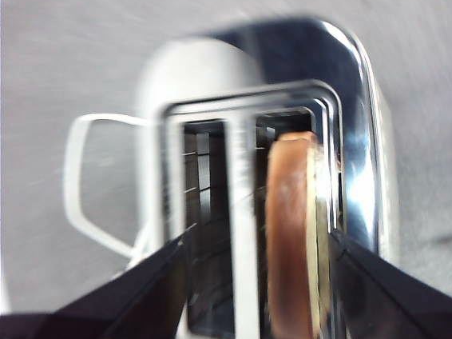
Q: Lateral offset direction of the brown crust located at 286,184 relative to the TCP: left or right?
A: right
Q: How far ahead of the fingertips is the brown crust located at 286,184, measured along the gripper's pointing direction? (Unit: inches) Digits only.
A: 2.0
